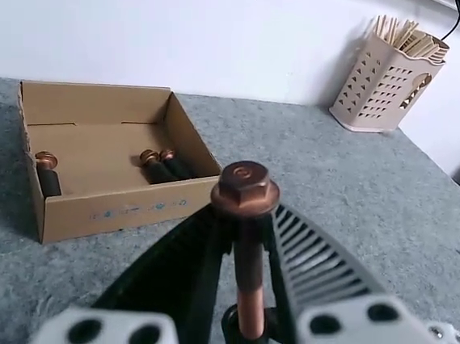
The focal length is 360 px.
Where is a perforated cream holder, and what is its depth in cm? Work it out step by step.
Pixel: (390, 81)
Edge pixels: (350, 129), (418, 29)
Span in the image = √((418 − 350)² + (129 − 29)²) = 121 px
Real span ≈ 19.3 cm
Distance = focal length × real span ÷ span in the image = 360 × 19.3 ÷ 121 = 57.4 cm
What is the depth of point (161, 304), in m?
0.081
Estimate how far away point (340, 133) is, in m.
0.628
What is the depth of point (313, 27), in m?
0.545
